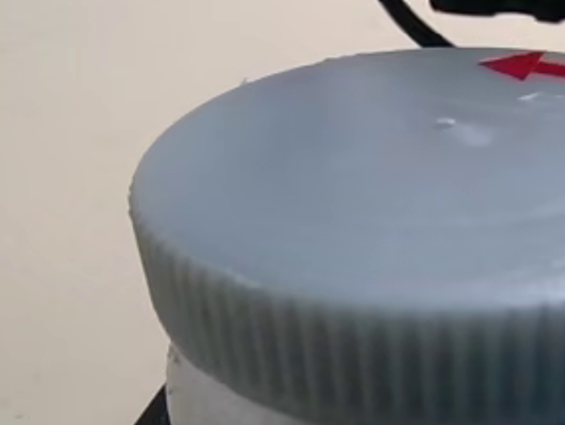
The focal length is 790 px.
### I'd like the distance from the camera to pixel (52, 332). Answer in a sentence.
It's about 0.293 metres away.

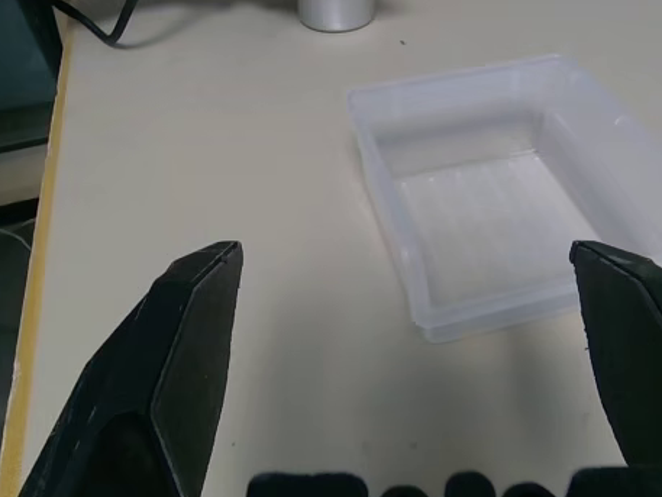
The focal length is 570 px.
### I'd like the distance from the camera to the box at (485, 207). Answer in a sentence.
It's about 0.241 metres away.

